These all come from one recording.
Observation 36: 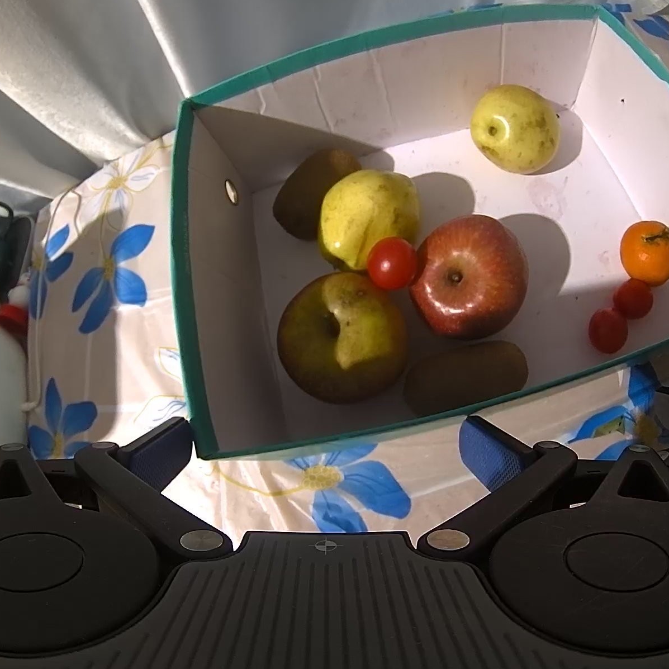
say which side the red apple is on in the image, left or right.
right
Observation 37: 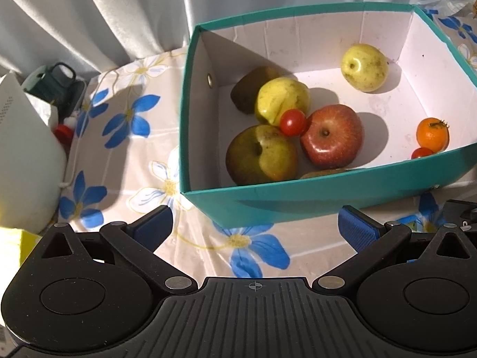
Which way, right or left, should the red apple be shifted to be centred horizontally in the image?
left
